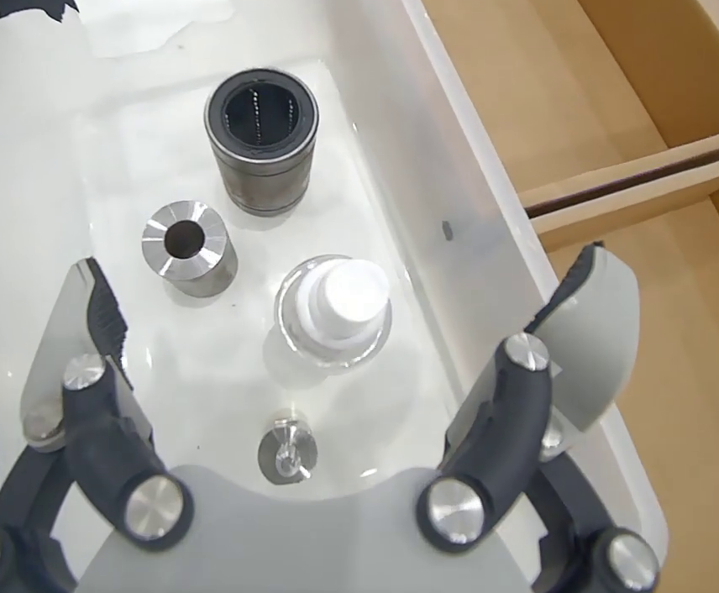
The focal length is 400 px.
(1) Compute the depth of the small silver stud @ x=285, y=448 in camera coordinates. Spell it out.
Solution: Seventeen centimetres.
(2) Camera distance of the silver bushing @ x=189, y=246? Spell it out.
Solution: Eighteen centimetres.
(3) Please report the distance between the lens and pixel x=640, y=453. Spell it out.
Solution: Twenty-four centimetres.
